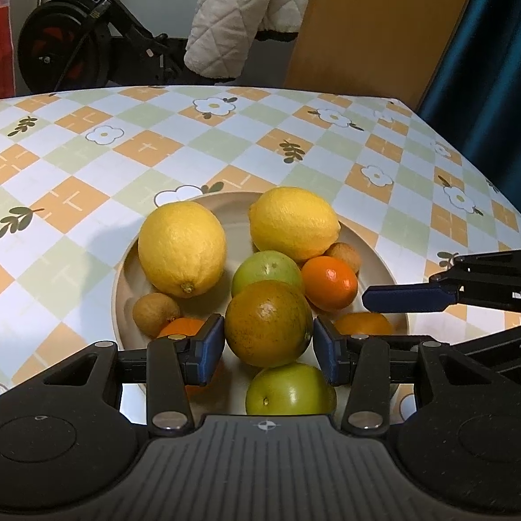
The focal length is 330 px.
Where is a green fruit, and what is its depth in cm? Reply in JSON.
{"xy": [269, 265], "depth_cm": 19.1}
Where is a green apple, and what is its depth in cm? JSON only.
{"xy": [296, 387], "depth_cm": 13.7}
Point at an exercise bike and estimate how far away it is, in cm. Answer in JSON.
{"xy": [69, 48], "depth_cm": 87.9}
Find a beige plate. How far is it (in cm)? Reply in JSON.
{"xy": [224, 395], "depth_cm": 17.5}
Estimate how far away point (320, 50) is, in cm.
62.1
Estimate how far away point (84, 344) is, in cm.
18.1
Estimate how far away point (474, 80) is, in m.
0.545
